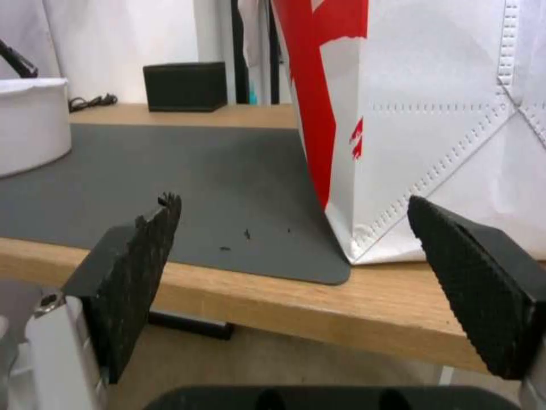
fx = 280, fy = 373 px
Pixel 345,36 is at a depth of nineteen centimetres.
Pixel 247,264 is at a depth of twenty-three centimetres.
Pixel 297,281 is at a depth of twenty-one centimetres.
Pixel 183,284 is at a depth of twenty-one centimetres.
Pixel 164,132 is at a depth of fifty-nine centimetres.
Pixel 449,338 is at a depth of seventeen centimetres.
